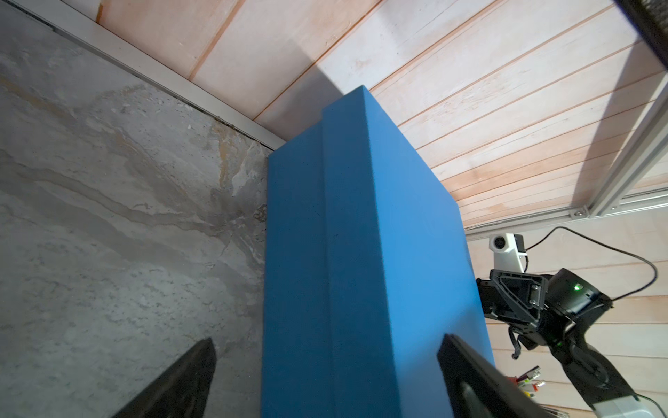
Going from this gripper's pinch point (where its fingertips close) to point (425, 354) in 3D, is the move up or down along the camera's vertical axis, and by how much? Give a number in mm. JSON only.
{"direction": "down", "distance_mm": 39}

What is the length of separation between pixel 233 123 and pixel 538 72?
32.0cm

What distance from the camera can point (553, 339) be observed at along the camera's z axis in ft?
1.235

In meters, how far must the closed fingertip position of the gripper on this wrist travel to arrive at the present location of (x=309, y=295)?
0.085

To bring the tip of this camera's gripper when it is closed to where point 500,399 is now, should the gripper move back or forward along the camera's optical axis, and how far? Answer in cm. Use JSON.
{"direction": "back", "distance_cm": 3.2}

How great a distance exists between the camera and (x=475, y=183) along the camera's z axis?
488mm

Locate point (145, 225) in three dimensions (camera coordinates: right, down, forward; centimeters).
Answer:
(-12.1, 0.8, 15.4)

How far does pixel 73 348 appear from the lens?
118 mm

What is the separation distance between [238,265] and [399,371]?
13.9cm

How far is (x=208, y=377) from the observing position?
0.089 m

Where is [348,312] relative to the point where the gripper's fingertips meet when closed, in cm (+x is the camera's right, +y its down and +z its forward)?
(1.2, 1.0, 5.6)

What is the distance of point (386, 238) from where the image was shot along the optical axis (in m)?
0.157

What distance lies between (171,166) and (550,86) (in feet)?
1.309

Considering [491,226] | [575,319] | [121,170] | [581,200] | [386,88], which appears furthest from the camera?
[491,226]

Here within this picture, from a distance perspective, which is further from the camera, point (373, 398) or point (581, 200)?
point (581, 200)

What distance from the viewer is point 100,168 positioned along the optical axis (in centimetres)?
14.4

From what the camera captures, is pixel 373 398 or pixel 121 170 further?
pixel 121 170

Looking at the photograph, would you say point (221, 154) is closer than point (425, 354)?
No

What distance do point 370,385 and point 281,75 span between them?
240mm

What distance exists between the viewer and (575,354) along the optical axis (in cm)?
35.6

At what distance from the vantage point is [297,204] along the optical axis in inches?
8.26

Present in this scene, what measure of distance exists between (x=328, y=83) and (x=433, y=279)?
20.1cm

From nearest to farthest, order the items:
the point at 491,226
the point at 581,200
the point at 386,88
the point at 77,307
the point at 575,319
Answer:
the point at 77,307
the point at 386,88
the point at 575,319
the point at 581,200
the point at 491,226

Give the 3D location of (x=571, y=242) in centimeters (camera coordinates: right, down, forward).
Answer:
(66.4, 7.5, 64.0)

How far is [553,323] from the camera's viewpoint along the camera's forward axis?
376 millimetres

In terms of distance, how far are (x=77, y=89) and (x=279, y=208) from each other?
0.150m

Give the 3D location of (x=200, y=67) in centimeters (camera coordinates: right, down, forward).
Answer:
(-11.2, -11.9, 20.5)
